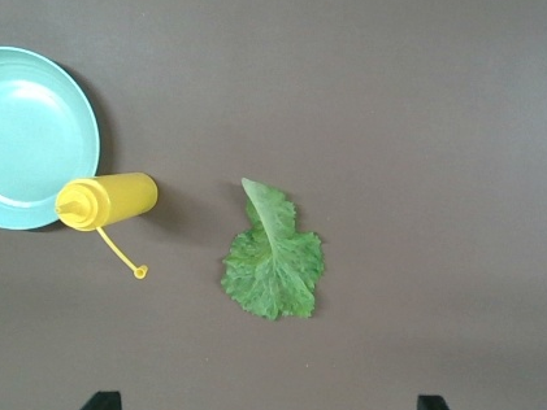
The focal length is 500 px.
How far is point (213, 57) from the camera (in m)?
0.55
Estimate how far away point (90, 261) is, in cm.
59.2
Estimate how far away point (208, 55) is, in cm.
55.2
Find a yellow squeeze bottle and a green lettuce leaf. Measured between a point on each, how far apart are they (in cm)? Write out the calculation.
Yellow squeeze bottle: pixel (94, 203), depth ≈ 43.2 cm
Green lettuce leaf: pixel (273, 264), depth ≈ 56.7 cm
Offset in the image plane ≈ 15.9 cm
Depth offset = 56.7 - 43.2 = 13.5 cm
Distance = sqrt(offset in the image plane^2 + depth offset^2) = sqrt(15.9^2 + 13.5^2) = 20.9 cm
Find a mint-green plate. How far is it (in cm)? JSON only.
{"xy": [8, 125], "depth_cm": 56.4}
